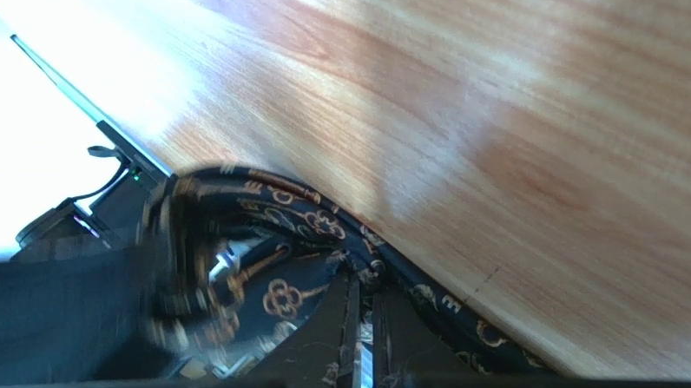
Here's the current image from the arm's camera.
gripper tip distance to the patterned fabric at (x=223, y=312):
4 centimeters
